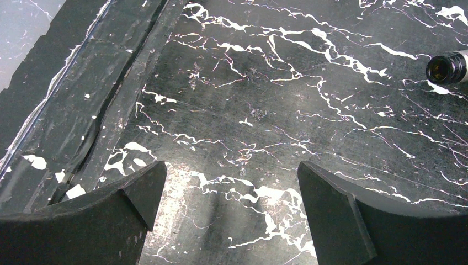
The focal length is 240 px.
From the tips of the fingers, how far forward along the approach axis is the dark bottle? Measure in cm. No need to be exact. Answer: 9 cm
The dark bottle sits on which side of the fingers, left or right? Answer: right
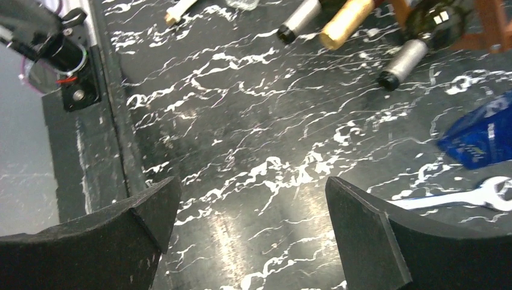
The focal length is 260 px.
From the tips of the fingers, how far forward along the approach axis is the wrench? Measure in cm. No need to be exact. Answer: 9 cm
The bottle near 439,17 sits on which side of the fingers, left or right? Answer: right
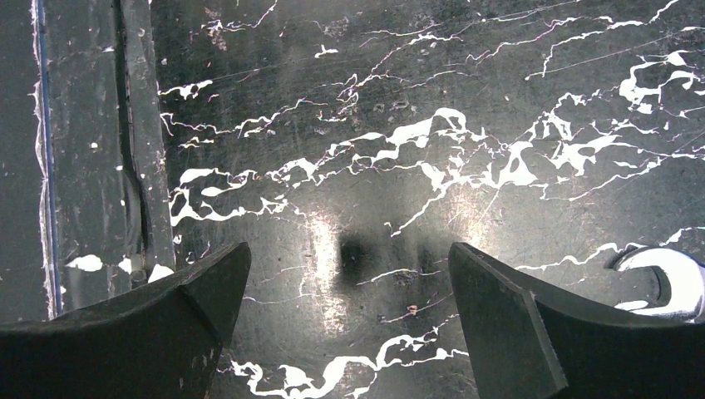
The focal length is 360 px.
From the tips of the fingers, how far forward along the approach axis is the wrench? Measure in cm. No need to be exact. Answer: 2 cm
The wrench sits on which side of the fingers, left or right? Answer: right
